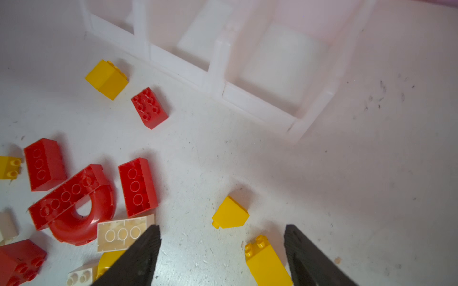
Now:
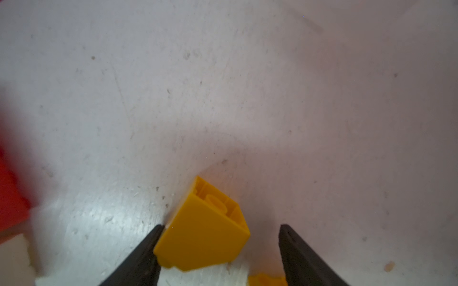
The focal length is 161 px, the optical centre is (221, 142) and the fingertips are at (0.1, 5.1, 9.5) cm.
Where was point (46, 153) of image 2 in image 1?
[166, 180]
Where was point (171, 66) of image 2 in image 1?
[219, 146]
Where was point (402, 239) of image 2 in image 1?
[343, 243]
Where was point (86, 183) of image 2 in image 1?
[180, 194]
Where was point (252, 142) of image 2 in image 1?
[253, 181]
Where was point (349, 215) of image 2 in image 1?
[308, 224]
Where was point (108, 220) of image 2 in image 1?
[187, 213]
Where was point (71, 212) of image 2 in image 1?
[172, 207]
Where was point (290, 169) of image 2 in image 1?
[273, 195]
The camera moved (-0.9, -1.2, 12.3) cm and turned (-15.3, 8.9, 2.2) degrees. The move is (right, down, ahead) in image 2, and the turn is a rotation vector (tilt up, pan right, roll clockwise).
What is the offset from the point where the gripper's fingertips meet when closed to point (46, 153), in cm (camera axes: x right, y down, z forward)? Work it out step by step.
In image 1: (166, 180)
Lens distortion: small
Corrected for the turn = (166, 180) rotated by (15.3, -8.9, -2.2) degrees = (139, 140)
Parallax in x = 139 − 46 = 93 px
Pixels from centre = 139 − 221 = -82 px
Depth = (focal length × move right − pixels from centre × move ahead) ÷ parallax = (161 × (-0.9) − (-82) × 12.3) ÷ 93 = (-144.9 − (-1008.6)) ÷ 93 = 863.7 ÷ 93 = 9.3 cm
Right of the camera = (x − centre x) × depth ÷ focal length = (46 − 221) × 9.3 ÷ 161 = -10.1 cm
Down from the camera = (y − centre y) × depth ÷ focal length = (153 − 142) × 9.3 ÷ 161 = 0.6 cm
From the fingertips = (right, down, depth) − fingertips = (-10.1, 0.6, 9.3) − (0.1, 5.1, 9.5) = (-10.2, -4.5, -0.2) cm
Between the fingers? no
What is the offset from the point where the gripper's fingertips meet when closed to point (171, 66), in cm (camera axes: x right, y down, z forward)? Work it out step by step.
In image 1: (219, 146)
Lens distortion: small, but non-square pixels can throw off triangulation
Depth ≈ 9.3 cm
Right of the camera ≈ -2.9 cm
Down from the camera ≈ -4.1 cm
From the fingertips = (right, down, depth) − fingertips = (-2.9, -4.1, 9.3) − (0.1, 5.1, 9.5) = (-3.0, -9.2, -0.2) cm
Between the fingers? no
